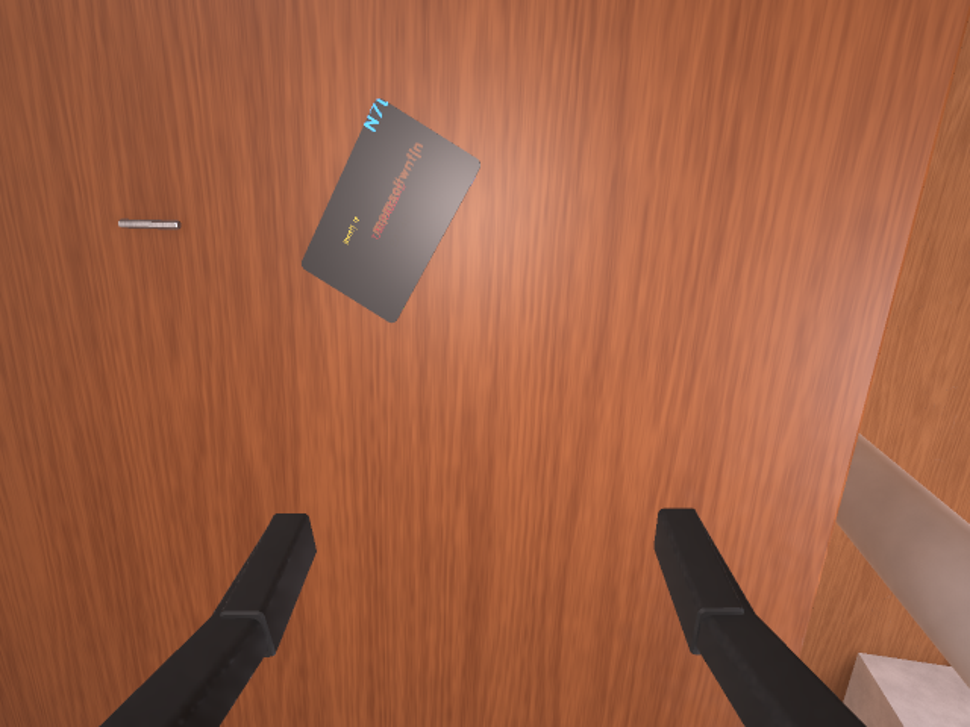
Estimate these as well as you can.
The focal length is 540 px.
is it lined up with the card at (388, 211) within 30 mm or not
no
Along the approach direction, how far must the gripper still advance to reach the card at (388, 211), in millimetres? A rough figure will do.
Measured along the approach axis, the fingertips are short of the card at (388, 211) by 148 mm.
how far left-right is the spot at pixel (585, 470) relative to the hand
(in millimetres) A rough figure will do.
Measured left/right from the fingertips, the spot at pixel (585, 470) sits 48 mm to the right.
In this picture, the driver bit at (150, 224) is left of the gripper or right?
Relative to the end effector, the driver bit at (150, 224) falls on the left.
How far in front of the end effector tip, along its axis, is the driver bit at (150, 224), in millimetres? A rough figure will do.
Along the gripper's pointing direction, the driver bit at (150, 224) lies ahead of the fingertips by 161 mm.
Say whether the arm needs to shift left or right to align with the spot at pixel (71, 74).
Relative to my fingers, the spot at pixel (71, 74) is on my left.
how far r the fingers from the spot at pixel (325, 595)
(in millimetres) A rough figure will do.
From the fingertips, the distance to the spot at pixel (325, 595) comes to 225 mm.
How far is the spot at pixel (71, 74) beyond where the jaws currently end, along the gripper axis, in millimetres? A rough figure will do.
Depth-wise, along the approach, the spot at pixel (71, 74) lies in front of the fingers by 180 mm.
